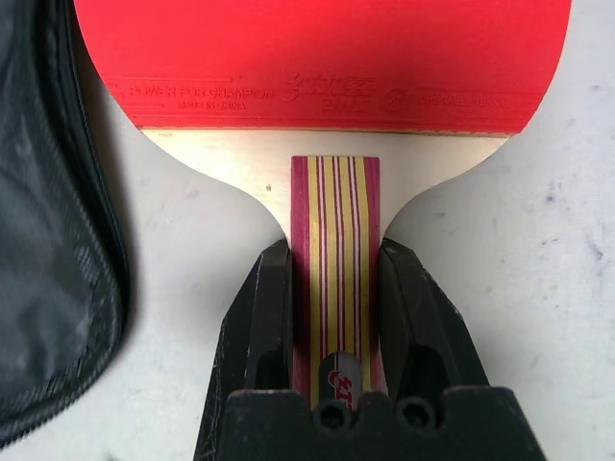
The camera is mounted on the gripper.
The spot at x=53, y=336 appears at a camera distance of 100 mm.
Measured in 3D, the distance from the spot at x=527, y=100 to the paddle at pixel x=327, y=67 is 53 mm.
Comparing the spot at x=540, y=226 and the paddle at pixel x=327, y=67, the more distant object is the spot at x=540, y=226.
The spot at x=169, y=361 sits 108 mm from the camera.
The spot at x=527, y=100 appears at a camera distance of 98 mm.
